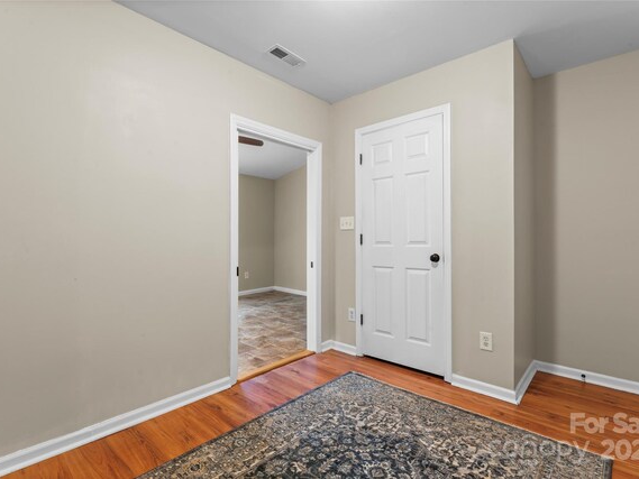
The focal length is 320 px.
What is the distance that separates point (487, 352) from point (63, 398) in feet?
8.85

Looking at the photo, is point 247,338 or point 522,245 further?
point 247,338

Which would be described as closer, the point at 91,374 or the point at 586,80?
the point at 91,374

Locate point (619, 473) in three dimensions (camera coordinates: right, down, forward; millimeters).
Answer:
(1468, 1147, 1539)

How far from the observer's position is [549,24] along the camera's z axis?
2069 mm

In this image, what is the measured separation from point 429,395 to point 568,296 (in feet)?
4.89

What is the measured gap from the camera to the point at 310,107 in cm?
317

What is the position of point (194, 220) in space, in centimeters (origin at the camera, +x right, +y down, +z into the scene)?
(-89, -14, 232)

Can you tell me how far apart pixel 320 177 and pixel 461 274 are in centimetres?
160

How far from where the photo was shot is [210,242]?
2.41 meters

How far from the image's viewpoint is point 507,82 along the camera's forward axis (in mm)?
2269

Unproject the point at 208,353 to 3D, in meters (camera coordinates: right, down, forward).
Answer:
(-0.82, 0.85, 2.40)

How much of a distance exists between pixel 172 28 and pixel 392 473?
9.71 ft

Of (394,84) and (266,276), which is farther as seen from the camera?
(266,276)

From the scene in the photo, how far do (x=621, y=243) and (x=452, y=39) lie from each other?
6.61 ft

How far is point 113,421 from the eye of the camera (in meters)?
1.94

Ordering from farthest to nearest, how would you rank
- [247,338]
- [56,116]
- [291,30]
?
[247,338] → [291,30] → [56,116]

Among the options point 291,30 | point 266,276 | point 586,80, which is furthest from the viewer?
point 266,276

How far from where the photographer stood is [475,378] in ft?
7.91

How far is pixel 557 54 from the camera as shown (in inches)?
95.1

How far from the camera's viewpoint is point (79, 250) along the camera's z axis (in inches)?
72.0

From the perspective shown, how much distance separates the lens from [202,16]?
205 cm

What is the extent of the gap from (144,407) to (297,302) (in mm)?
3950
